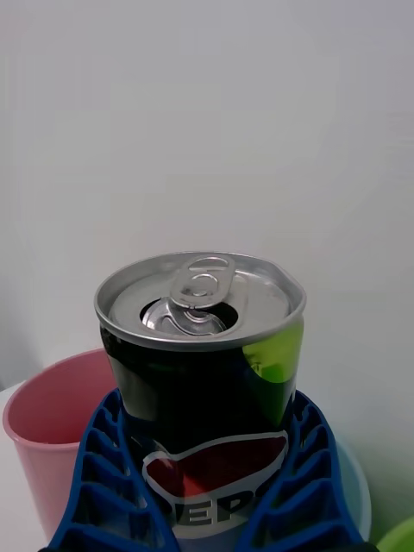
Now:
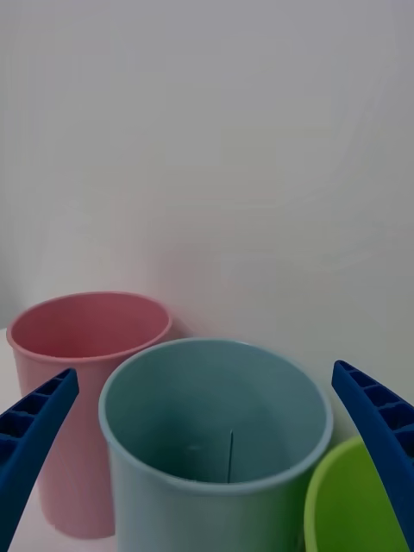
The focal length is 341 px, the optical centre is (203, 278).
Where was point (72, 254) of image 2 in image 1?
[72, 306]
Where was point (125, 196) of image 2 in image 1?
[114, 245]
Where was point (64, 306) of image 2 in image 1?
[65, 370]
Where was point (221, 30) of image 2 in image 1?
[185, 66]
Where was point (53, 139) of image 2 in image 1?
[39, 192]
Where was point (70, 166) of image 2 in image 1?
[58, 218]
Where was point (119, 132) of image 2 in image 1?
[99, 180]
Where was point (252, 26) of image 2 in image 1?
[216, 58]
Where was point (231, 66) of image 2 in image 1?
[201, 102]
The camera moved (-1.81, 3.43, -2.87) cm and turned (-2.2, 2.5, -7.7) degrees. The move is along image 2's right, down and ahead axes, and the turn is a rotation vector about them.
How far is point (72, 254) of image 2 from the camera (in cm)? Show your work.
Same point in image 1: (72, 306)
Lens distortion: small
Without the rotation = (72, 306) rotated by (2.2, -2.5, 7.7) degrees = (53, 274)
Shift in y = 274 − 254 = 20 px
Pixels from centre = 274 − 278 = -4 px
Depth = (focal length × move down − pixels from centre × move ahead) ÷ shift = (341 × 3.43 − (-4) × (-2.87)) ÷ 20 = (1169.63 − 11.48) ÷ 20 = 1158.15 ÷ 20 = 57.9 cm
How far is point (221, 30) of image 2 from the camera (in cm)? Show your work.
Same point in image 1: (185, 66)
Lens distortion: too large to triangulate
Depth by eye ≈ 29.5 cm
